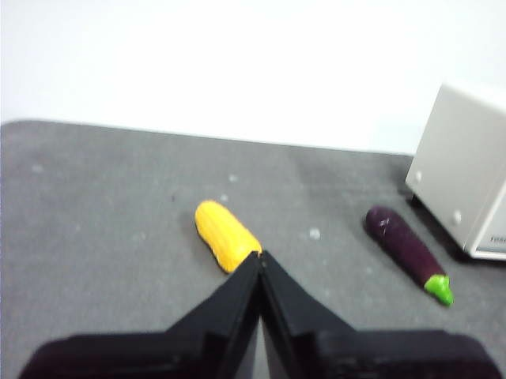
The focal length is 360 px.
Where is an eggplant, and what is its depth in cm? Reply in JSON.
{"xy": [405, 251], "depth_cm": 44.8}
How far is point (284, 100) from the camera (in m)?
0.75
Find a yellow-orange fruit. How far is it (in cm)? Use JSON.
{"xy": [225, 234], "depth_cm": 40.6}
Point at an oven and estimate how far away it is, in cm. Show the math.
Position in the image: (466, 190)
Edge pixels: (455, 90), (455, 242)
Size in the image = 242 - 90 = 152 px
Real size ≈ 21.4 cm
Distance = focal length × real size / size in the image = 360 × 21.4 / 152 = 50.7 cm
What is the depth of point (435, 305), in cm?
40.3
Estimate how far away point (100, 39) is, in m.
0.66
